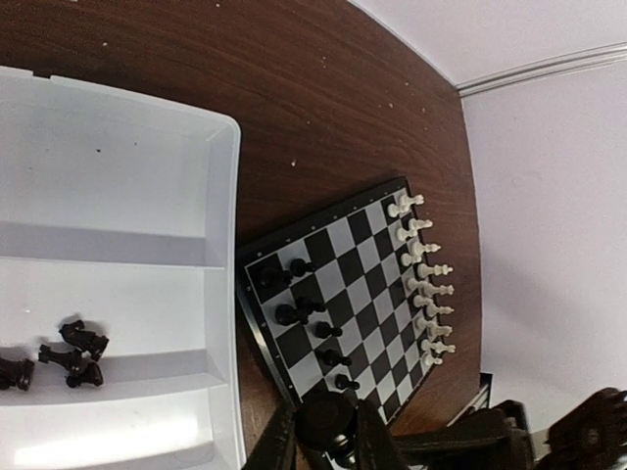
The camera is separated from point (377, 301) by 0.357 metres.
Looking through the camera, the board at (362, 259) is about 0.343 metres away.
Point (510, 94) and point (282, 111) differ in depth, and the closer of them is point (282, 111).
